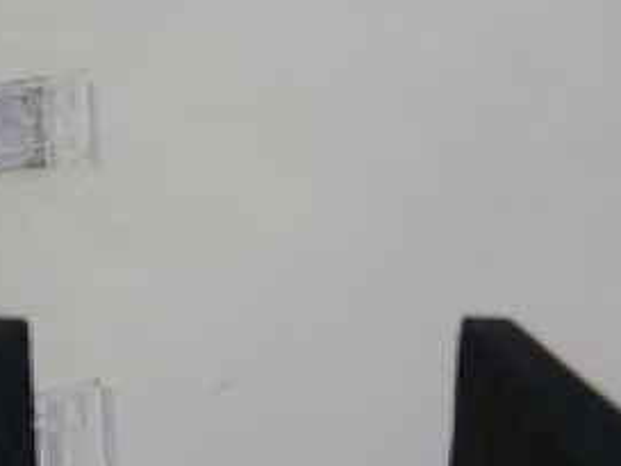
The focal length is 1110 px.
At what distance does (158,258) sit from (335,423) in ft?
0.247

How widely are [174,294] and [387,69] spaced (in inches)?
4.71

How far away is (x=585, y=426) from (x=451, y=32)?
325mm

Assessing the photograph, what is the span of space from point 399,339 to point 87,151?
0.392 feet

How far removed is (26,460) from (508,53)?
31.8cm

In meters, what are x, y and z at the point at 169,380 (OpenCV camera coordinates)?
(-0.040, 0.042, 0.319)

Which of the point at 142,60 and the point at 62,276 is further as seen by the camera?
the point at 142,60

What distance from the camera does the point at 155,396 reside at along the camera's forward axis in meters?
0.316

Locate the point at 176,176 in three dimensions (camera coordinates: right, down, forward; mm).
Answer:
(-44, -19, 361)

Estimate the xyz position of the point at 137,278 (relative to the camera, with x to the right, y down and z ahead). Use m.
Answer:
(-0.053, 0.014, 0.337)

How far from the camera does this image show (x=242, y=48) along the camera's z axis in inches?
15.62

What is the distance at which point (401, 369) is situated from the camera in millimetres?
327

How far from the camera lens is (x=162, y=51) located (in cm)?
39.3

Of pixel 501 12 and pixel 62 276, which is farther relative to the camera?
pixel 501 12

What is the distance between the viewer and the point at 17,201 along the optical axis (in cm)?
35.0

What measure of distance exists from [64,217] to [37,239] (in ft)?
0.038

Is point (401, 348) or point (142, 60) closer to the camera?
point (401, 348)

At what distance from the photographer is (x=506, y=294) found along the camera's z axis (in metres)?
0.347

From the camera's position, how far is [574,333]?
0.341 meters

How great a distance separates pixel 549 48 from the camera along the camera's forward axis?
40.7 centimetres

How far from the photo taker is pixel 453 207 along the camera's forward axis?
0.361 meters
